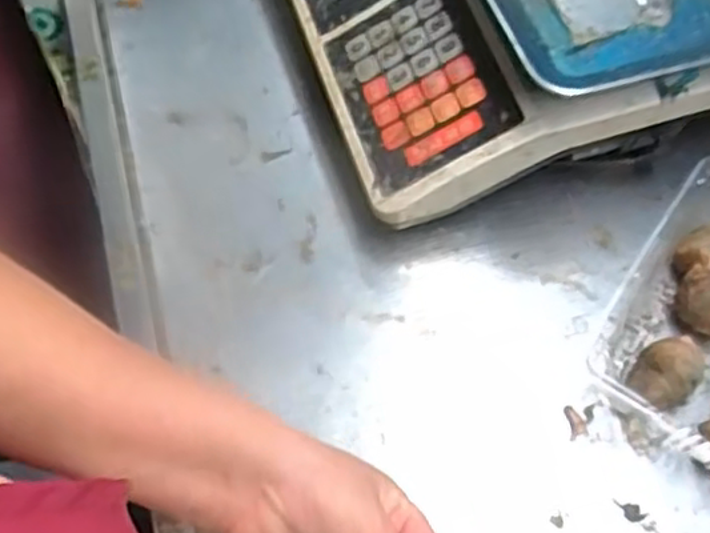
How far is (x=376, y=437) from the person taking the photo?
459 millimetres

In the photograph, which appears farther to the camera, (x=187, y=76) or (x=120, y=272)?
(x=187, y=76)

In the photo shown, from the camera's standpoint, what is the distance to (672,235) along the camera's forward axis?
50.2cm

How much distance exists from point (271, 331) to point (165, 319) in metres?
0.064

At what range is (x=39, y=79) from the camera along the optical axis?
0.753m

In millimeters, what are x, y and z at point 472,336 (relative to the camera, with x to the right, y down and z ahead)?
(69, 41, 485)

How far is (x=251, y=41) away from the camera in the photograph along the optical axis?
588mm

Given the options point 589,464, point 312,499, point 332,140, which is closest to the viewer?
point 312,499

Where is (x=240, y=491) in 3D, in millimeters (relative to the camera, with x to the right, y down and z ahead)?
(-50, 98, 364)

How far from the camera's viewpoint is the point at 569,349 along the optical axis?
480 mm

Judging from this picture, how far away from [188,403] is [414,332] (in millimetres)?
167

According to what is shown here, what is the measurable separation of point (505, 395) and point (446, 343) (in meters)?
0.045

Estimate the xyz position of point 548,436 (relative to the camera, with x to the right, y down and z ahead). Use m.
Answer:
(0.107, 0.094, 0.456)

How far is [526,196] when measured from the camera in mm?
527

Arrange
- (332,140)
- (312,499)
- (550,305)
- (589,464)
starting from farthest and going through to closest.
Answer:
(332,140) → (550,305) → (589,464) → (312,499)

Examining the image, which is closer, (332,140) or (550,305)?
(550,305)

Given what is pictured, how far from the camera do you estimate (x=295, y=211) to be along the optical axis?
522mm

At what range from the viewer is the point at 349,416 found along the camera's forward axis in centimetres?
46.4

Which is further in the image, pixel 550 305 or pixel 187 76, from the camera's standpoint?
pixel 187 76

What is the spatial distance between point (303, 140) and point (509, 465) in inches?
9.70

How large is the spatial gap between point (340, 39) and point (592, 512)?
32.1cm

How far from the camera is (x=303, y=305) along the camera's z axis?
496 millimetres

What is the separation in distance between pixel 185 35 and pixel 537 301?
1.020 feet
